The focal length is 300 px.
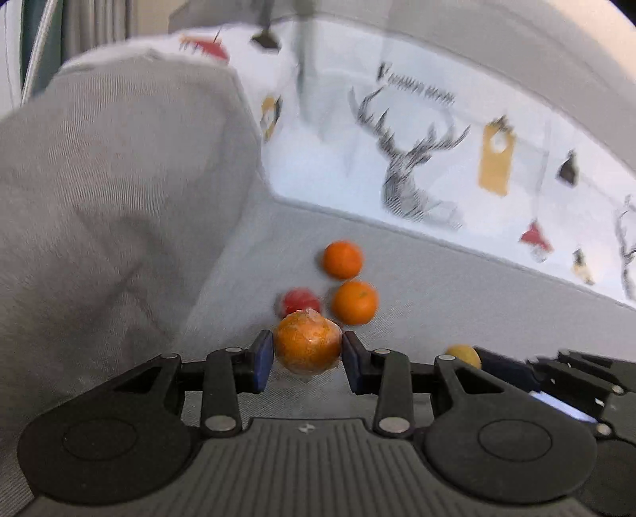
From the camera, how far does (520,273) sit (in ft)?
1.10

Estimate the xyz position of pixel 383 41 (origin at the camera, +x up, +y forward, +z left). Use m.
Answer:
(0.324, 0.323, -0.107)

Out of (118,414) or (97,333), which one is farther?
(97,333)

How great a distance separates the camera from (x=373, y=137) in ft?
1.29

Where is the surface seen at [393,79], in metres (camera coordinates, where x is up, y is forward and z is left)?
(0.270, 0.353, -0.122)

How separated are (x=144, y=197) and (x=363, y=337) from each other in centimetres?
19.6

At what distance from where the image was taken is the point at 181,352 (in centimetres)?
20.3

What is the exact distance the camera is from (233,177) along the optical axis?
0.836ft

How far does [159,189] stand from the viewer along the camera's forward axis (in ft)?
0.50

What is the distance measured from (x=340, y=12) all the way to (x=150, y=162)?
365 millimetres

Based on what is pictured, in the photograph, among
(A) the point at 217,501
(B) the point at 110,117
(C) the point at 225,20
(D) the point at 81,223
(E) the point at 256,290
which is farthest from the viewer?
(C) the point at 225,20

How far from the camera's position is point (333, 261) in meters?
0.27

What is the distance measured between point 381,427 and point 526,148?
20.13 inches

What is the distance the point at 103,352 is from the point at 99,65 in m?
0.24

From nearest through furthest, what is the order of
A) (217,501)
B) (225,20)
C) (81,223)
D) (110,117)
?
(217,501)
(81,223)
(110,117)
(225,20)

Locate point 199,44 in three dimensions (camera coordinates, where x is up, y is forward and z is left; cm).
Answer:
(24.0, 23.6, 11.8)

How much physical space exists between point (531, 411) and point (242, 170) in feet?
0.91

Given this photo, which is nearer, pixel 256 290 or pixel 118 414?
pixel 118 414

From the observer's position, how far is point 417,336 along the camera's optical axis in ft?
0.83

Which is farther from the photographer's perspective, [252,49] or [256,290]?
[252,49]

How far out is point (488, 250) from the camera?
0.35 meters

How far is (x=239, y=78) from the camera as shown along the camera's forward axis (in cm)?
23.3

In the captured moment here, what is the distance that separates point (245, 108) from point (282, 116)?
0.391ft
